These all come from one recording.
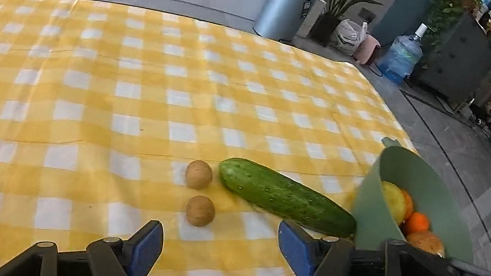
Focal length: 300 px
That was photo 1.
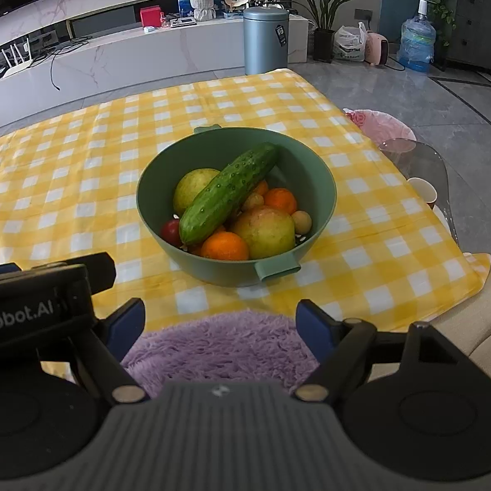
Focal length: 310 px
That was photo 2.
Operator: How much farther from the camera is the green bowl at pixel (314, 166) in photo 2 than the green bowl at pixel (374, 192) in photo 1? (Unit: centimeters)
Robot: 7.0
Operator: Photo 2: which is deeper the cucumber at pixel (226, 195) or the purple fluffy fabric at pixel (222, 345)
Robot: cucumber
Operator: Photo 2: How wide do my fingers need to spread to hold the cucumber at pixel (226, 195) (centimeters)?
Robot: 3.7
